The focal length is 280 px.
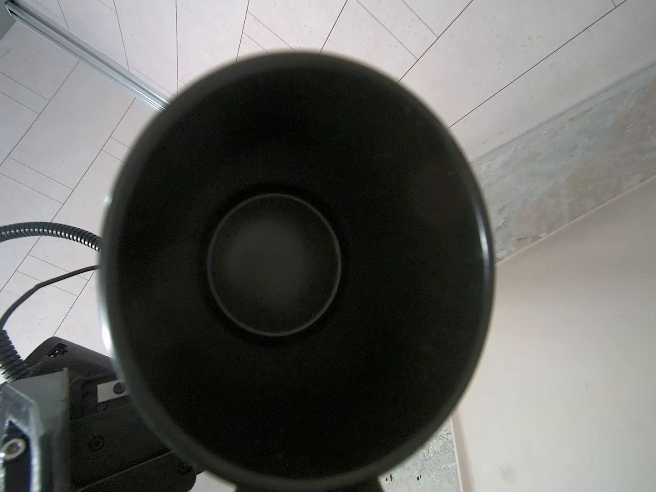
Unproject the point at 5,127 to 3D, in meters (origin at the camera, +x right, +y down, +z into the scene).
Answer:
(-0.702, -0.244, 0.566)

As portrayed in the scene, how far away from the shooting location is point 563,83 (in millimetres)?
423

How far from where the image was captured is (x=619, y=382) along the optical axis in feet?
0.79

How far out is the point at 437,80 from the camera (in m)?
0.47

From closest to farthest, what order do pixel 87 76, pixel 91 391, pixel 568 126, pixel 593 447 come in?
pixel 91 391, pixel 593 447, pixel 568 126, pixel 87 76

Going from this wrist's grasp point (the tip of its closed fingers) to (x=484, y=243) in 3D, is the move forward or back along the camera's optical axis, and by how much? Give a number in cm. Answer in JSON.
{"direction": "back", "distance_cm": 2.0}

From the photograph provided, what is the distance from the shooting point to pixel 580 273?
303 millimetres

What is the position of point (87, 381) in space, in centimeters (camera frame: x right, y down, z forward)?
(-11.8, 6.2, 12.2)

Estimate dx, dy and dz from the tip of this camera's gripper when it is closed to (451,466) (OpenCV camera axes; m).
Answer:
(0.149, 0.180, 0.221)

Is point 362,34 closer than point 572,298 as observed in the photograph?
No

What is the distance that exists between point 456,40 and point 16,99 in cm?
88.6

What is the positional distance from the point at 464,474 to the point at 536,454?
0.251 feet

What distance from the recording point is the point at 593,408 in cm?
24.5

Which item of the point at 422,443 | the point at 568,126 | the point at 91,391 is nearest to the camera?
the point at 422,443

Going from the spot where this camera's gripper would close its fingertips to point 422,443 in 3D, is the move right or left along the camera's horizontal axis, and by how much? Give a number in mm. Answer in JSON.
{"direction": "right", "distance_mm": 29}

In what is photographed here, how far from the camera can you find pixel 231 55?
550 mm

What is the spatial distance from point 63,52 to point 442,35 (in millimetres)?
830

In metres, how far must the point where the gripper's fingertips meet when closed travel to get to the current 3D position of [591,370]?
0.30

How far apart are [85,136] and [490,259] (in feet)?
2.86

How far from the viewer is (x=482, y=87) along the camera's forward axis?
0.46 meters

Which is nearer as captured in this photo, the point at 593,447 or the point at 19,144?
the point at 593,447

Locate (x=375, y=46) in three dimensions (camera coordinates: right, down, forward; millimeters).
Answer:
(72, -291, 461)

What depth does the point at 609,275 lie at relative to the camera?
0.930ft

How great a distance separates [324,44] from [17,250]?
28.54 inches

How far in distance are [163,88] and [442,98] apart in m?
0.65

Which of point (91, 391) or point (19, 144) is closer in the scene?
point (91, 391)

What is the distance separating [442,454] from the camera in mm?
327
